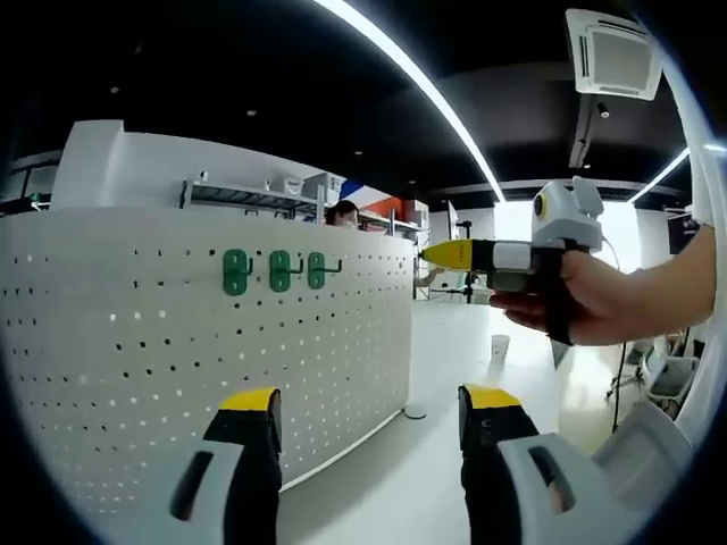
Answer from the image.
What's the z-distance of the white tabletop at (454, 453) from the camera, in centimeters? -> 31.4 centimeters
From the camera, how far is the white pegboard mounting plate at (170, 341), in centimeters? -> 15.3 centimeters
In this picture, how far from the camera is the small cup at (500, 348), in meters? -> 0.693 meters
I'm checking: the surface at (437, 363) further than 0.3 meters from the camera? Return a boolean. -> true
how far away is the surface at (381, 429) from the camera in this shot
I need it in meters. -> 0.408 meters
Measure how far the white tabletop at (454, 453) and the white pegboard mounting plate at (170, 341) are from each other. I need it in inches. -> 17.3 inches
